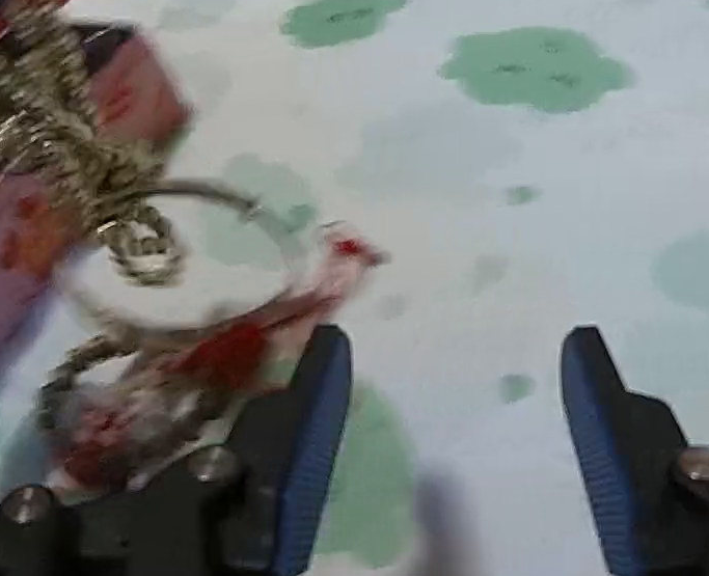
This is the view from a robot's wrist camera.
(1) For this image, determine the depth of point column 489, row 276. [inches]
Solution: about 7.0 in
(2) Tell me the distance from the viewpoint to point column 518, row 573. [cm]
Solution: about 13.0 cm
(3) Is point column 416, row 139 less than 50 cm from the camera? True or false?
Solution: true
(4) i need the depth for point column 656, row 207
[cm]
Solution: about 16.6 cm
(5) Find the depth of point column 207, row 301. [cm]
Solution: about 21.3 cm
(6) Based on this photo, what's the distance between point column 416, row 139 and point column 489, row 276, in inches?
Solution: about 2.6 in
